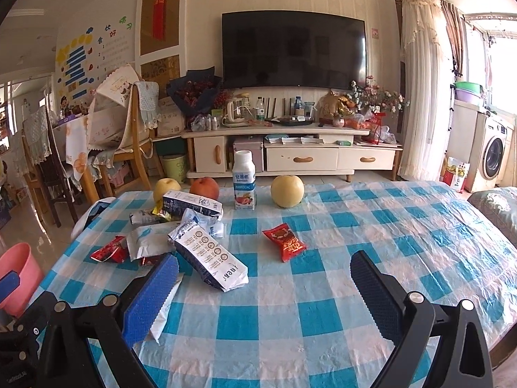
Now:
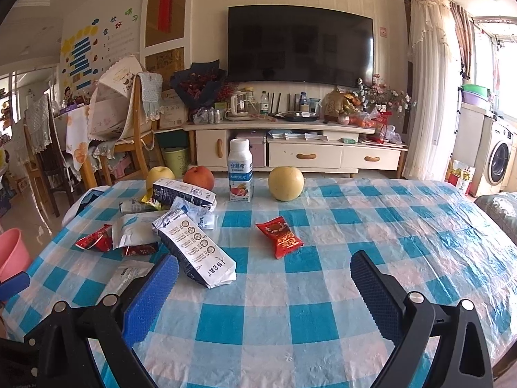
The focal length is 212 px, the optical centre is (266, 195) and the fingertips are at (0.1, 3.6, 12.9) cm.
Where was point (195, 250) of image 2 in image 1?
[209, 258]
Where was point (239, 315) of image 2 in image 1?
[254, 314]
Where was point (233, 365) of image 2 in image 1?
[252, 358]
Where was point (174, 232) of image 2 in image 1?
[189, 243]
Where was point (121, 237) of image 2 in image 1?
[138, 249]
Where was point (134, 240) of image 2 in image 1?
[151, 251]
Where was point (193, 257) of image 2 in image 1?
[208, 264]
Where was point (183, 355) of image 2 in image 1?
[206, 353]
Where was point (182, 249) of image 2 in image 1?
[198, 257]
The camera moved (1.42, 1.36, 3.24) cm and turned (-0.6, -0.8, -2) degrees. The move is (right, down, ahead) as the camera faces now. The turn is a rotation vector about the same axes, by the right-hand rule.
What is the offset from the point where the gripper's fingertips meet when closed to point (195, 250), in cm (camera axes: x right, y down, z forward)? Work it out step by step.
Same point in image 1: (209, 258)
Lens distortion: too large to triangulate
Estimated depth ≈ 27.9 cm
Right of the camera ≈ -10.0 cm
Down from the camera ≈ 7.8 cm
From the fingertips = (right, down, depth) − fingertips = (-10.0, 7.8, 27.9) − (0.1, 3.6, 12.9) = (-10.1, 4.2, 15.0) cm
Would closing now pinch that exact spot? no
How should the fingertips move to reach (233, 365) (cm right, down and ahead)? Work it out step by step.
Same point in image 1: (252, 358)
Lens distortion: too large to triangulate
Estimated depth ≈ 16.9 cm
Right of the camera ≈ -3.4 cm
Down from the camera ≈ 18.2 cm
From the fingertips = (right, down, depth) − fingertips = (-3.4, 18.2, 16.9) − (0.1, 3.6, 12.9) = (-3.5, 14.6, 4.0) cm
Would closing now pinch that exact spot? no
